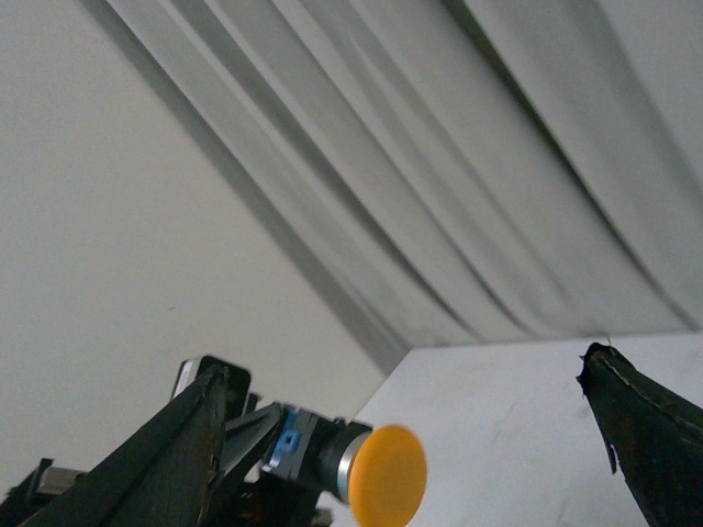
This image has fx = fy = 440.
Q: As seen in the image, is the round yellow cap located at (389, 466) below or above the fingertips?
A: below
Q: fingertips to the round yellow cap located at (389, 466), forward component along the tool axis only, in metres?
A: about 0.033 m
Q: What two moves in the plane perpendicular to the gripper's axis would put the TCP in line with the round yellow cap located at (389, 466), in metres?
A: right: 0.007 m / down: 0.082 m
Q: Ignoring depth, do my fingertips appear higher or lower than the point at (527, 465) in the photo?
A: higher
